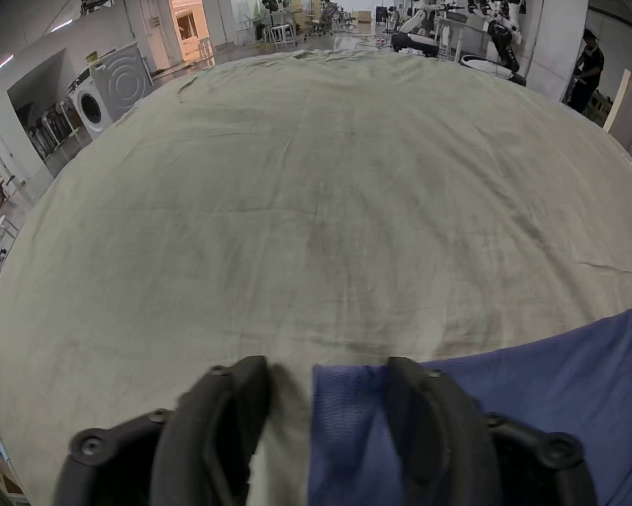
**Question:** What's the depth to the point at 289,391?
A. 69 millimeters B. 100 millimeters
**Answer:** B. 100 millimeters

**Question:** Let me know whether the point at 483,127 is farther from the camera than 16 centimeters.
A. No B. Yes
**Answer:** B. Yes

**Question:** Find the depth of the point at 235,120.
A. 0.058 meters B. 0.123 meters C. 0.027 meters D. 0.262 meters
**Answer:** D. 0.262 meters

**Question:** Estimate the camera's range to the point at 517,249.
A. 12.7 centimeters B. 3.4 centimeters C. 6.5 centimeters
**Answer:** A. 12.7 centimeters

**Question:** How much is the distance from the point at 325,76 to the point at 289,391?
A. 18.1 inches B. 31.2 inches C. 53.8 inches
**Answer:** A. 18.1 inches

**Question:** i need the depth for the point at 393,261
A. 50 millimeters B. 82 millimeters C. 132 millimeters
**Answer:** C. 132 millimeters

